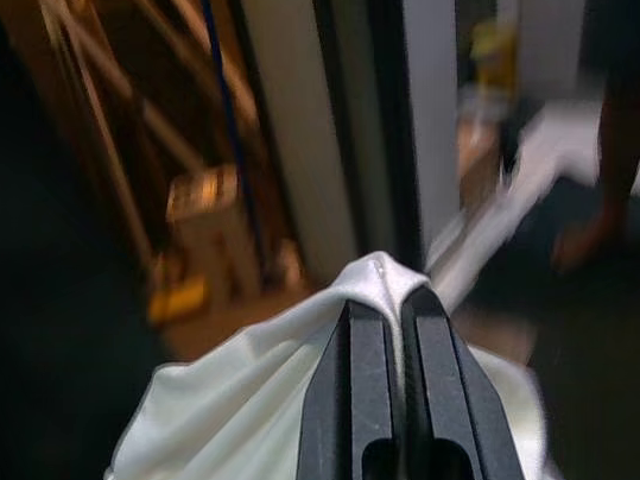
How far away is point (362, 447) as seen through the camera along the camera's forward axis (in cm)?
6.7

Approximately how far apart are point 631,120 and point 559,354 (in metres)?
0.51

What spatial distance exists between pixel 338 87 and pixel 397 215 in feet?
1.09

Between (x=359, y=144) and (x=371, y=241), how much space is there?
213 mm

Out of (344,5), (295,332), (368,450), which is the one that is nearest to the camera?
(368,450)

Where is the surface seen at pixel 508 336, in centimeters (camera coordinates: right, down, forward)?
(38.2, 19.5, 96.5)

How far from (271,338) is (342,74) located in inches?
31.32

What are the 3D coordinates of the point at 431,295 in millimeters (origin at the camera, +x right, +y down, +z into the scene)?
(22, 11, 96)

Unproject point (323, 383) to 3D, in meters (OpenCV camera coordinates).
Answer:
(0.001, 0.023, 0.079)

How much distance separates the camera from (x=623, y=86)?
3.102 feet

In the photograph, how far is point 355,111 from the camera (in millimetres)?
896

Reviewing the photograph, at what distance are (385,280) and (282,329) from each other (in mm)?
36

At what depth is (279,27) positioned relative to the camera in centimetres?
86.4

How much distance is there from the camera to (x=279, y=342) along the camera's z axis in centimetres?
12.5

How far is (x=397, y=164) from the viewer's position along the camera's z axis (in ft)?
3.28

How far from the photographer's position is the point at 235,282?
138.2 centimetres

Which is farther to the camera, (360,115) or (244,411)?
(360,115)

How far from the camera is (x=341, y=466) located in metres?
0.07

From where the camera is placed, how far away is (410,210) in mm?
1046

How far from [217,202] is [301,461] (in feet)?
4.01

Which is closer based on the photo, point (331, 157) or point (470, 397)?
point (470, 397)

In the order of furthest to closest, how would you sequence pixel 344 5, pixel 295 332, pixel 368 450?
pixel 344 5, pixel 295 332, pixel 368 450
